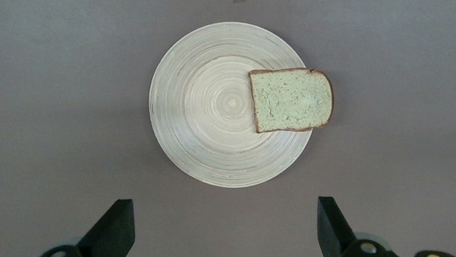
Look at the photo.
Determine whether the gripper is lined up with the plate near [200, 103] to a tolerance of 3.7 centimeters.
No.
How much more forward travel do the fingers need to be level with the plate, in cm? Answer in a sentence.
The along-axis distance from the fingertips to the plate works out to 42.6 centimeters.
Please estimate the fingertips' distance from the bread near [293, 99]. Answer in cm. Answer in a sentence.
The straight-line distance between the gripper tips and the bread near [293, 99] is 39.0 centimeters.
